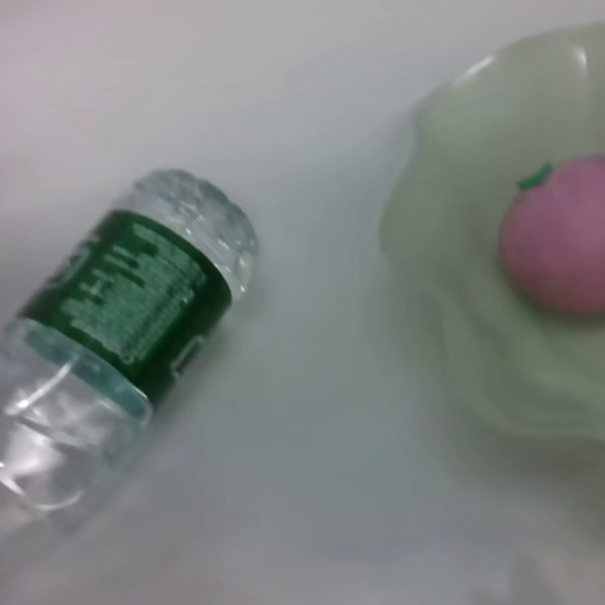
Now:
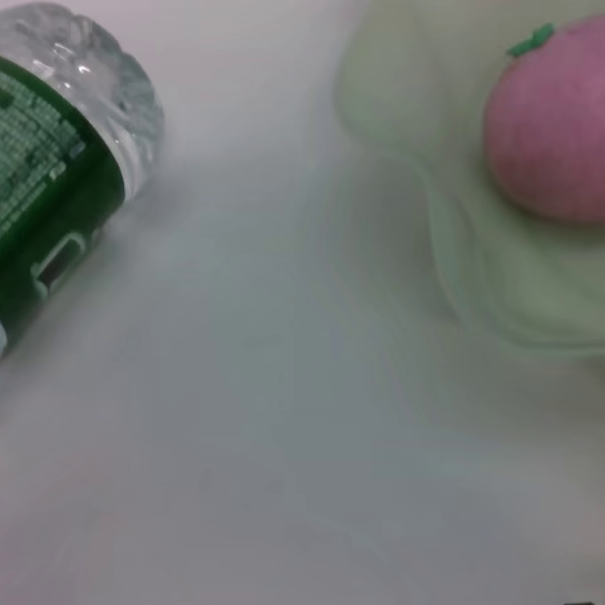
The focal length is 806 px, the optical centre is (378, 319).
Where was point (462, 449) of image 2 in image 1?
[479, 493]
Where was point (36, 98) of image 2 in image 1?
[174, 247]
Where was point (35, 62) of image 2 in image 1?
[171, 219]
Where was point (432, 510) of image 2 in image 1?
[454, 539]
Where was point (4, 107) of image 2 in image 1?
[152, 256]
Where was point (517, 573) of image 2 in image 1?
[516, 587]
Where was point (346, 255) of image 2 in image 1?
[395, 339]
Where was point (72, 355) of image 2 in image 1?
[196, 419]
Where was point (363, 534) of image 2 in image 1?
[403, 556]
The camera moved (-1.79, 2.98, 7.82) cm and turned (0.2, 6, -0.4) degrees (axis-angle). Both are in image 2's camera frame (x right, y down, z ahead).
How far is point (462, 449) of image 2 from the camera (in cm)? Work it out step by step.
In image 1: (479, 493)
Lens distortion: small
With the camera's turn undone = (479, 493) rotated by (-0.2, -6, 0.4) degrees = (393, 495)
Parallax in x = 393 - 462 = -69 px
Pixels from centre = 393 - 378 = 15 px
Depth = (focal length × move right - pixels from centre × move ahead) / parallax = (806 × (-1.79) - 15 × 7.82) / (-69) = (-1442.74 - 117.3) / (-69) = -1560.04 / (-69) = 22.6 cm
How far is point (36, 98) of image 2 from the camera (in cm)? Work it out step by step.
In image 1: (174, 247)
Lens distortion: small
With the camera's turn undone = (174, 247) rotated by (-0.2, -6, 0.4) degrees = (82, 246)
Parallax in y = 246 - 98 = 148 px
Pixels from centre = 246 - 319 = -73 px
Depth = (focal length × move down - pixels from centre × move ahead) / parallax = (806 × 2.98 - (-73) × 7.82) / 148 = (2401.88 - (-570.86)) / 148 = 2972.74 / 148 = 20.1 cm
